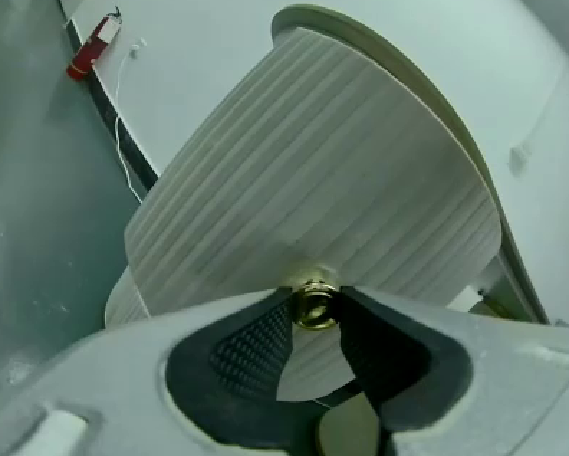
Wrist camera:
- How far is it from point (525,177) over to point (154,76) in m? Answer in JSON.
- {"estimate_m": 1.949}
- Compared to point (482,111), how much farther from the lens is point (242,22) in m? Answer in JSON.
- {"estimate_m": 0.173}
- Point (168,95) nearer to the lens than point (474,53)? Answer in JSON.
- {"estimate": false}
- How far are point (242,22) and point (168,138) from each other in m? Answer in JSON.
- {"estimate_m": 0.683}
